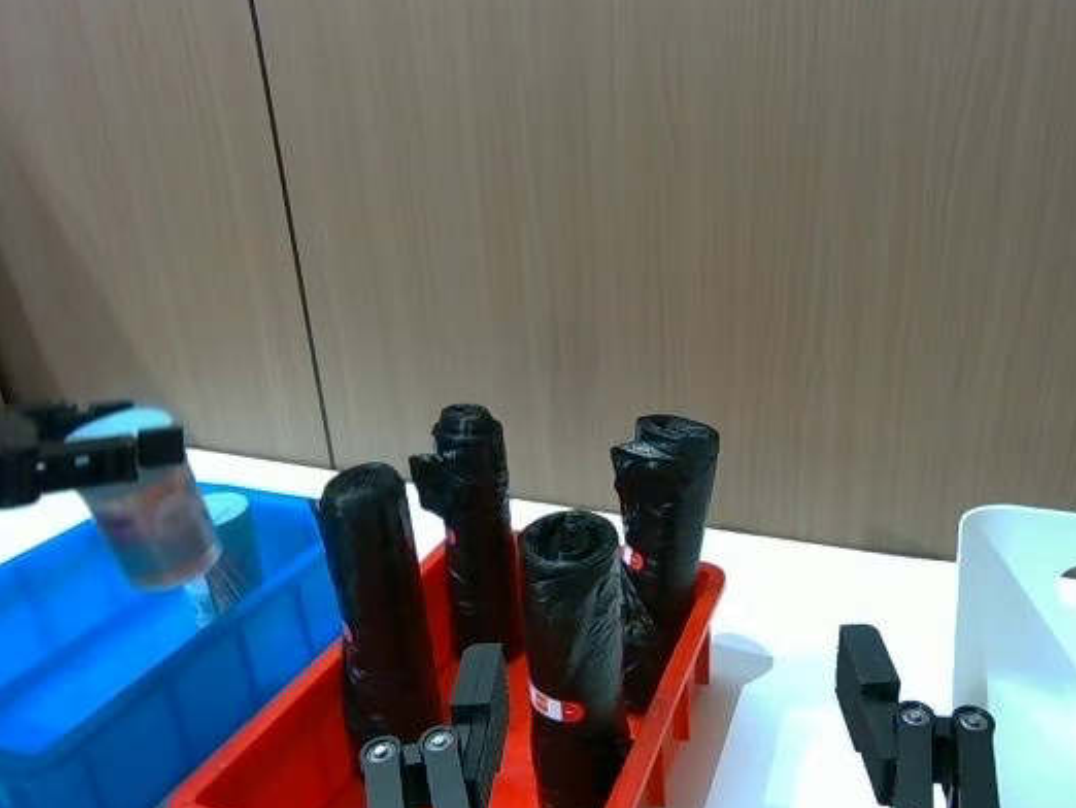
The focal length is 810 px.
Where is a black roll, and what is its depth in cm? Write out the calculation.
Position in the image: (567, 549)
Edges: (531, 681), (622, 676)
Apparent span = sqrt((622 - 531)**2 + (681 - 676)**2) = 91 px
Physical span ~ 3.8 cm
Depth = focal length * physical span / apparent span = 810 * 3.8 / 91 = 33.8 cm
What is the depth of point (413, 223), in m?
0.65
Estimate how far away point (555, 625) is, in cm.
32.1
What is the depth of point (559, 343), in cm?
65.0
